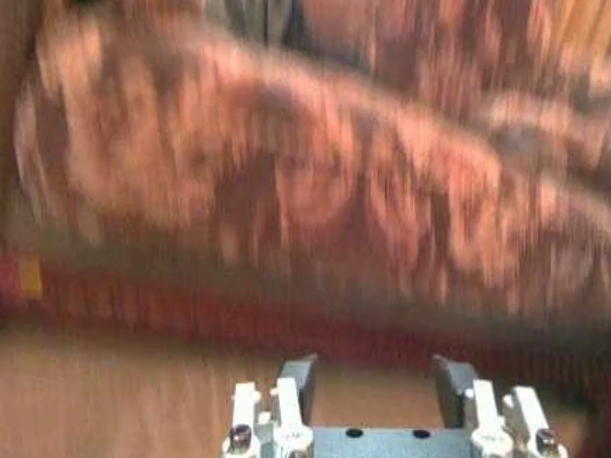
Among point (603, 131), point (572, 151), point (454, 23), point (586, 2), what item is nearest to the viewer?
point (572, 151)

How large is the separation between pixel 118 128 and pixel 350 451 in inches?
22.79

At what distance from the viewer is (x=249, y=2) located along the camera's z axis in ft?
3.56

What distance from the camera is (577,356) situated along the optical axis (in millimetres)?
1146

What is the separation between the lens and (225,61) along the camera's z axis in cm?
71.4

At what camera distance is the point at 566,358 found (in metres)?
1.14

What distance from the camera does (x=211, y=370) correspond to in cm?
93.6

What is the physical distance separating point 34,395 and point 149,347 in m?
0.20

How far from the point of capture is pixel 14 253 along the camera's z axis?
72.9 cm

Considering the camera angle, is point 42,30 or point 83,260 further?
point 83,260

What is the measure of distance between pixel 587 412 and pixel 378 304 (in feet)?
2.43

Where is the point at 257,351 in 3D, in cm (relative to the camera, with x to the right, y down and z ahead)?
(-8.7, 17.4, 88.1)

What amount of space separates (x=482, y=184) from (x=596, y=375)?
69.5 cm

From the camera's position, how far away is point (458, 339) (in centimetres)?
101.9

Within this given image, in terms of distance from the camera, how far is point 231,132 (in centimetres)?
67.7

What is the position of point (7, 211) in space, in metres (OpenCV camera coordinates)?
(-0.427, -0.019, 0.708)

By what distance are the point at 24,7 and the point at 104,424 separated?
478 mm

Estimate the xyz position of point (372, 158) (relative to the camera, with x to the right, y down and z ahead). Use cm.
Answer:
(11.3, -8.8, 75.0)

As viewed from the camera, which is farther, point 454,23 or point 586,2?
point 586,2

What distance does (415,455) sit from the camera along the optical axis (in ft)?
0.42

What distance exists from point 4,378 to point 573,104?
156.1cm

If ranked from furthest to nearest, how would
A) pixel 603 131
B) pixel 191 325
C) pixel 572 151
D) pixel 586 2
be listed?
pixel 586 2
pixel 603 131
pixel 572 151
pixel 191 325
